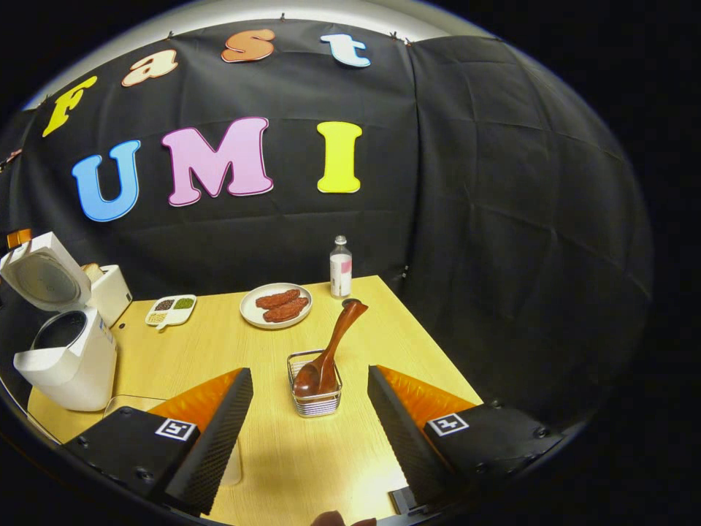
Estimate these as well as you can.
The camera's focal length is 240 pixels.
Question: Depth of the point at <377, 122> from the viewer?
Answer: 769 millimetres

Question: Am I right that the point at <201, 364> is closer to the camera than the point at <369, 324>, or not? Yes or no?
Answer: yes

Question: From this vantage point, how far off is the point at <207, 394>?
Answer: 88 millimetres

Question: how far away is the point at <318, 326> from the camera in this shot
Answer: 557 millimetres

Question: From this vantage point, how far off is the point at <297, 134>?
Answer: 676 millimetres

